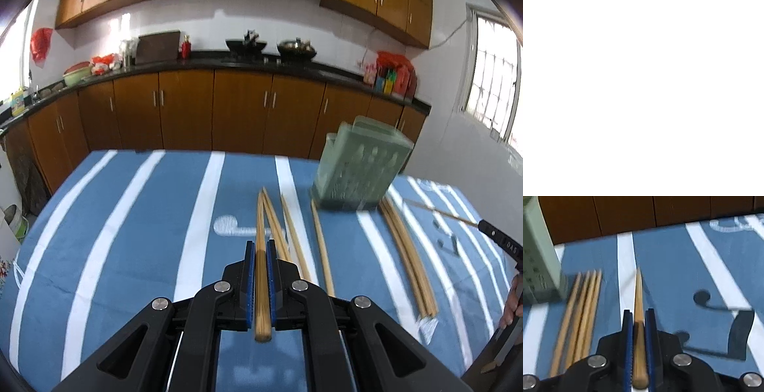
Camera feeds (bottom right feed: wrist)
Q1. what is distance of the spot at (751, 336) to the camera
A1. 23.1 centimetres.

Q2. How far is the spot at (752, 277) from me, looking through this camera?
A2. 29.7 centimetres.

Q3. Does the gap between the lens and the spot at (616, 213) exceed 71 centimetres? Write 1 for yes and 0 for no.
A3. 1

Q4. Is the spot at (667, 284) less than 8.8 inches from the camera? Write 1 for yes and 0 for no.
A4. 0

